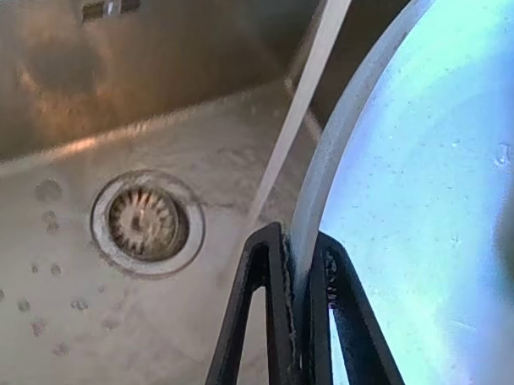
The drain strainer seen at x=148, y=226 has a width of 12 centimeters.
